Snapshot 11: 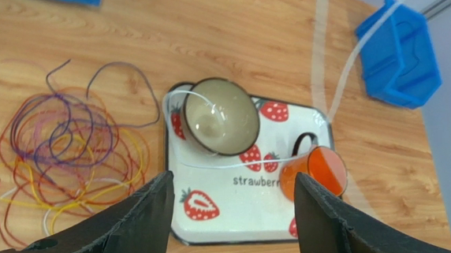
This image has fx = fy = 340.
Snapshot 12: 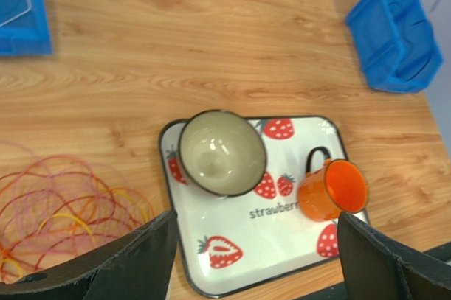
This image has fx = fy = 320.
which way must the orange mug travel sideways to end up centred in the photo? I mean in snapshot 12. Left.
